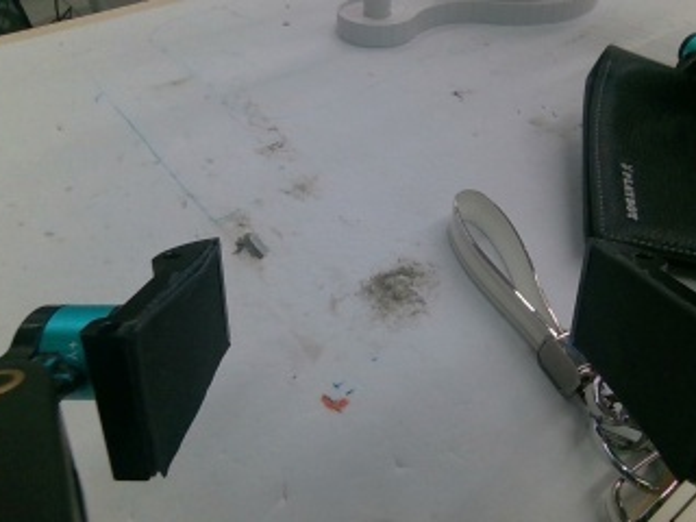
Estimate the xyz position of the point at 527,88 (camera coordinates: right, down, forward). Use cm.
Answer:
(11.4, -10.9, 29.5)

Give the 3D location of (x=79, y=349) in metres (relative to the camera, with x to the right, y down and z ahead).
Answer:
(-0.044, 0.014, 0.078)

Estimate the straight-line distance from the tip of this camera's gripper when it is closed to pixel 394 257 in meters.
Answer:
0.090

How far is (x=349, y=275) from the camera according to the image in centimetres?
19.6

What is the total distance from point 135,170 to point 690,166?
26.9 centimetres

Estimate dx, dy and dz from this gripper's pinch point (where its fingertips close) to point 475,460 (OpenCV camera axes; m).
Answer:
(0.027, 0.055, 0.032)

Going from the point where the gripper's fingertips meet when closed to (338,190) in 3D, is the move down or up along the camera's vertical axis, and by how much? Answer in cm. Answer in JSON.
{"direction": "up", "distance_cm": 4.2}

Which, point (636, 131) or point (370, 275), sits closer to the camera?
point (370, 275)

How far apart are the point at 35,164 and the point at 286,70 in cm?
15.7

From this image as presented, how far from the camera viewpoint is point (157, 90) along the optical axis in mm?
297

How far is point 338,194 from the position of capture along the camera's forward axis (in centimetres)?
23.0

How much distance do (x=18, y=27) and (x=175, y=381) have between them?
1697 mm

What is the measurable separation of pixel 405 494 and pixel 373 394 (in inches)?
1.31

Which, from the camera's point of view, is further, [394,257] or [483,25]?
[483,25]

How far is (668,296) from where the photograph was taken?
0.077m

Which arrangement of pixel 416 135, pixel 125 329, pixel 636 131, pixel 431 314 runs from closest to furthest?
1. pixel 125 329
2. pixel 431 314
3. pixel 636 131
4. pixel 416 135

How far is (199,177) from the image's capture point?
9.43 inches

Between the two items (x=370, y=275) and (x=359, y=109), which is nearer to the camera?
(x=370, y=275)

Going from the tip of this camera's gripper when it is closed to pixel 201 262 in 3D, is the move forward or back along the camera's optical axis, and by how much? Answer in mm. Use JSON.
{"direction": "back", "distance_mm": 20}

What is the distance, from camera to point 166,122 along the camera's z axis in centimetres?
27.3

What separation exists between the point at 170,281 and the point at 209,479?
0.087m

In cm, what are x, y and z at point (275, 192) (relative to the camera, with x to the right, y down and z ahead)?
(-3.5, -3.3, 23.1)

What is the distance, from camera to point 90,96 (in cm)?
29.4

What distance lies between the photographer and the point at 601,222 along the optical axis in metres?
0.190

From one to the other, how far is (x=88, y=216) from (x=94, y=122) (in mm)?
83

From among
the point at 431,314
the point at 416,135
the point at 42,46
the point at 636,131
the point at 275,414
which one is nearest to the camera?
the point at 275,414

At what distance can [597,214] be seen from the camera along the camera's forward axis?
193 millimetres
